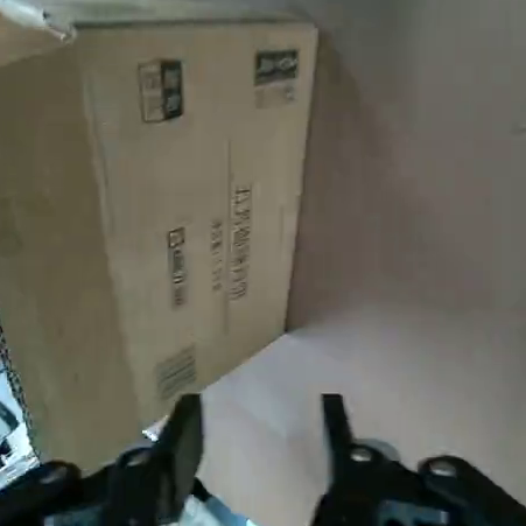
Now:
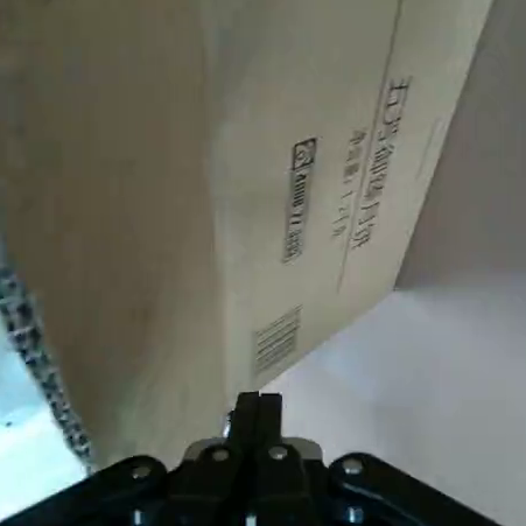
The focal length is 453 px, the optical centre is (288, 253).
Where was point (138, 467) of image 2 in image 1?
on the gripper
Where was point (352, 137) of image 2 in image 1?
[212, 224]
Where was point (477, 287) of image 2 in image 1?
[336, 322]
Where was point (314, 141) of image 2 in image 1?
[182, 229]
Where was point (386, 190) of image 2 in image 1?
[251, 257]
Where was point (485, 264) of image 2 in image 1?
[338, 304]
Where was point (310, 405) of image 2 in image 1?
[241, 444]
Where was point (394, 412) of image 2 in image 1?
[301, 436]
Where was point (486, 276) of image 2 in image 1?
[340, 314]
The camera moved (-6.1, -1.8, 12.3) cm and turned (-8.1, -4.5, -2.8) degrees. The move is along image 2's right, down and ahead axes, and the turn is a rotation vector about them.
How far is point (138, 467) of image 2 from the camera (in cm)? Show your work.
In image 1: it moves with the camera, so can't triangulate
Depth ≈ 10.2 cm
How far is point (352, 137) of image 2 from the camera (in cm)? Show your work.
In image 1: (212, 224)
Lens distortion: small
Corrected for the turn = (212, 224) rotated by (8.1, 4.5, 2.8) degrees = (250, 156)
Disparity in x = 250 − 352 = -102 px
Pixels from centre = 250 − 288 = -38 px
Depth = (focal length × move right − pixels from centre × move ahead) ÷ disparity = (453 × (-6.1) − (-38) × 12.3) ÷ (-102) = (-2763.3 − (-467.4)) ÷ (-102) = -2295.9 ÷ (-102) = 22.5 cm
